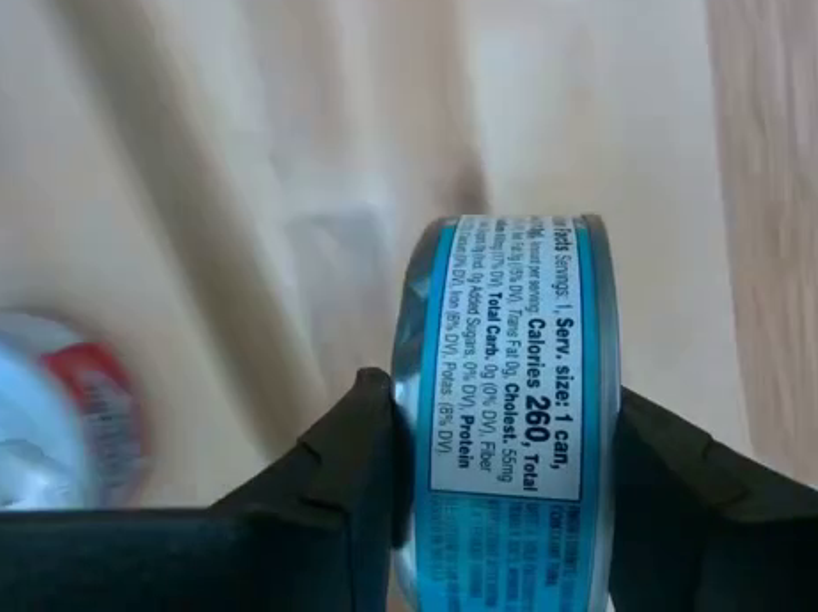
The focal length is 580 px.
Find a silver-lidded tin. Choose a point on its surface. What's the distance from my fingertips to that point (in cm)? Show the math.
Where the fingertips would meet: at (482, 398), depth ≈ 11.0 cm
Silver-lidded tin: at (504, 348), depth ≈ 8.8 cm
Ahead = object depth − fingertip depth = 8.8 − 11.0 = -2.2 cm
Right of the fingertips ≈ 0.1 cm
Down from the fingertips ≈ -1.1 cm
Straight-line distance = √(ahead² + right² + down²) = √((-2.2)² + 0.1² + (-1.1)²) = 2.5 cm
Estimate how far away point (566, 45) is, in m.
0.206
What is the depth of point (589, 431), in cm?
8.3
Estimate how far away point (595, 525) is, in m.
0.082
